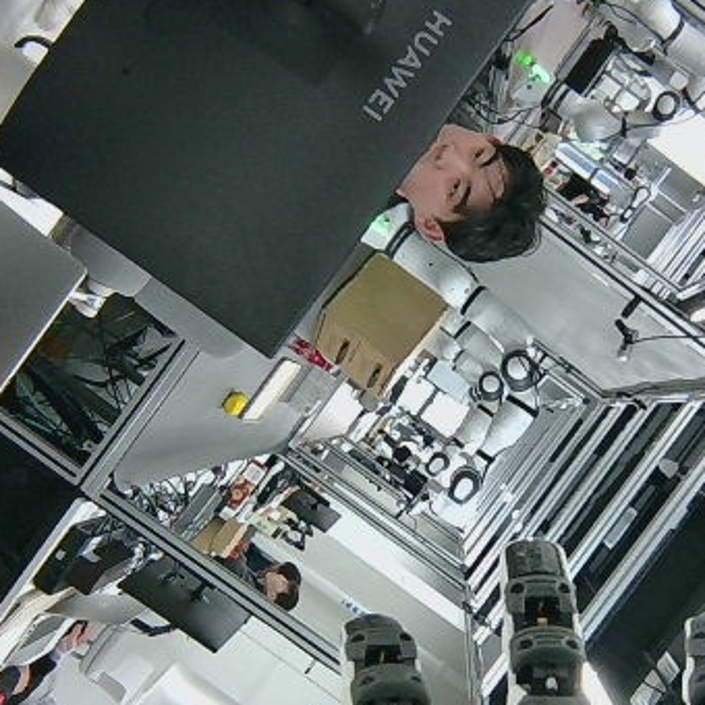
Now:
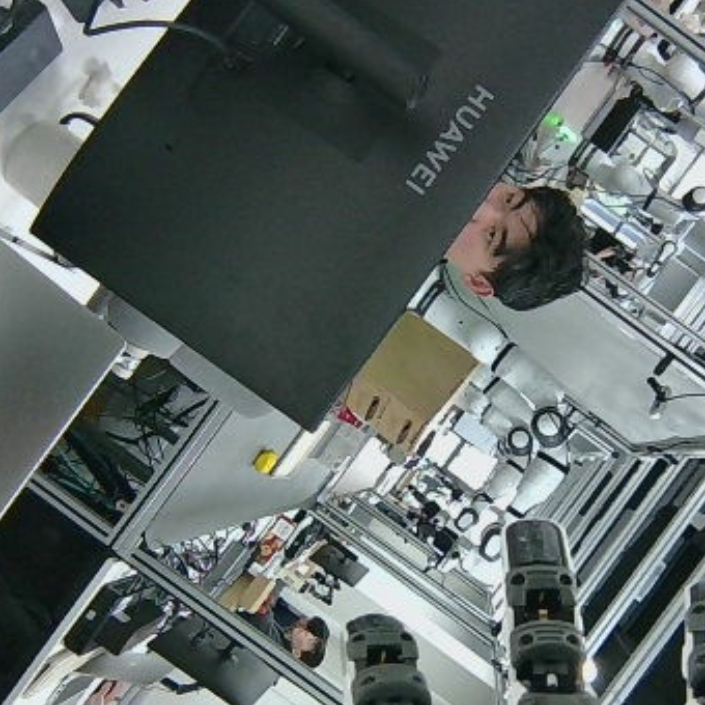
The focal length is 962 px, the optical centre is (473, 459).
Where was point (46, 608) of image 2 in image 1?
[15, 548]
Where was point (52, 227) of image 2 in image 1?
[9, 152]
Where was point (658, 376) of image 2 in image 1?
[625, 318]
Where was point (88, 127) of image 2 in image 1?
[42, 50]
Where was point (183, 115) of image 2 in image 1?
[139, 37]
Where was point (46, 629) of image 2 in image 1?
[15, 569]
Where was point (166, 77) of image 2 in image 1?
out of view
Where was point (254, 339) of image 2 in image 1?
[212, 265]
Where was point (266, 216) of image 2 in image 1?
[224, 141]
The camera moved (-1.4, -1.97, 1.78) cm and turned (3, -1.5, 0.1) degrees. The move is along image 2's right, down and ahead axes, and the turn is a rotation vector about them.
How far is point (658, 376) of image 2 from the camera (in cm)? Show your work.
Match in image 1: (625, 318)
Lens distortion: small
Corrected for the turn = (625, 318) rotated by (-3, 1.5, -0.1) degrees = (650, 368)
Parallax in x = 650 - 658 = -8 px, too small to triangulate
Depth by eye ≈ 237.1 cm
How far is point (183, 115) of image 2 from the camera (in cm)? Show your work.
Match in image 1: (139, 37)
Lens distortion: small
Corrected for the turn = (139, 37) rotated by (-3, 1.5, -0.1) degrees = (173, 100)
Parallax in y = 100 - 115 = -15 px
Pixels from centre = 100 - 459 = -359 px
Depth = (focal length * move down - pixels from centre * move ahead) / parallax = (962 * (-1.97) - (-359) * 1.78) / (-15) = (-1895.14 - (-639.02)) / (-15) = -1256.12 / (-15) = 83.7 cm
